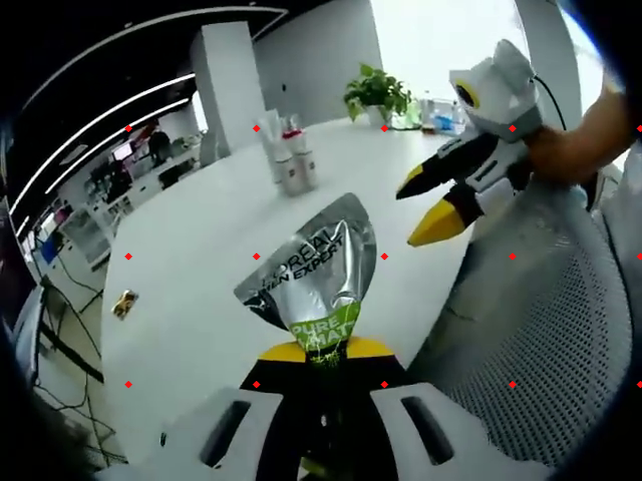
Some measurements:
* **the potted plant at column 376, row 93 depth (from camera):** 905 mm
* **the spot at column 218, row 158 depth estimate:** 1686 mm
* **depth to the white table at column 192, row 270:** 298 mm
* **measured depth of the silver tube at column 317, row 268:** 101 mm
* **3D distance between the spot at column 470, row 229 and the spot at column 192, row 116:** 6168 mm
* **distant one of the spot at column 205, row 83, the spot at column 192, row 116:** the spot at column 192, row 116
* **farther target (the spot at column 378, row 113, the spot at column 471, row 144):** the spot at column 378, row 113
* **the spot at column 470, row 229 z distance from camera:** 272 mm
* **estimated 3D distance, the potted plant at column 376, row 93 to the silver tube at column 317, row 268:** 1160 mm
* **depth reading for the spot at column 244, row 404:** 50 mm
